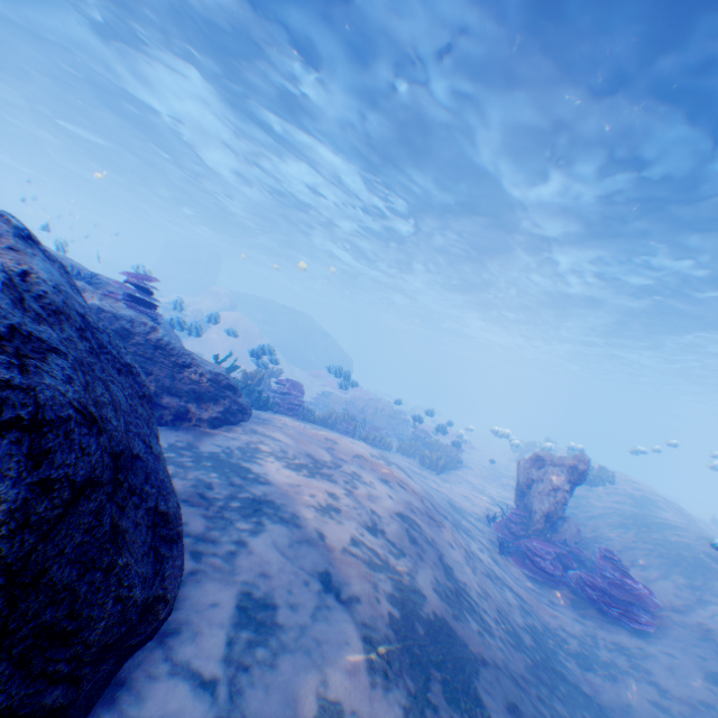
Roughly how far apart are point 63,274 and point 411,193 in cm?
1814

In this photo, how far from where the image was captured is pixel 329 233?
29672mm

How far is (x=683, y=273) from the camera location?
1786 cm

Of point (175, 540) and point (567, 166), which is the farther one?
point (567, 166)

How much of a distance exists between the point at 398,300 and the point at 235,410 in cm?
4155

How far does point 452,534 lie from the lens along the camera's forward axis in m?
6.59

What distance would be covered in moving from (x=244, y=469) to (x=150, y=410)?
1.93m

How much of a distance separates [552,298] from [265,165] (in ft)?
73.7

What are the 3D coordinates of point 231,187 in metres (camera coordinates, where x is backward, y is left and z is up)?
(-26.56, 9.42, 12.66)

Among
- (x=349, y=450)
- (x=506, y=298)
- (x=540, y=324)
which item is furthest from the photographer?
(x=540, y=324)

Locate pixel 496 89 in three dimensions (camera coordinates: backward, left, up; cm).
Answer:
(-1099, -421, 826)

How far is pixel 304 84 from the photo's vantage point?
13.5m

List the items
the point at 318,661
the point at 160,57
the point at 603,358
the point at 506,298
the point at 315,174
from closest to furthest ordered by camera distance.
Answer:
the point at 318,661 → the point at 160,57 → the point at 315,174 → the point at 506,298 → the point at 603,358

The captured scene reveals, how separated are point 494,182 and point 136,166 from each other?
28.2 metres

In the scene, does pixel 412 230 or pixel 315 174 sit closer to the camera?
pixel 315 174

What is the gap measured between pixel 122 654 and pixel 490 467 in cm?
2160

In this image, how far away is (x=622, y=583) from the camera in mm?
7234

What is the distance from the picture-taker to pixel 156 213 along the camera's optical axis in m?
43.2

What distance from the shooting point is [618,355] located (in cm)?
3794

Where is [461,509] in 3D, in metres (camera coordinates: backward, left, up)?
(-10.93, -3.13, -4.59)

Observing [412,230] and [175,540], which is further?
[412,230]

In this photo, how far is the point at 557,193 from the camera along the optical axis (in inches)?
589

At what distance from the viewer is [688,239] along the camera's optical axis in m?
15.1
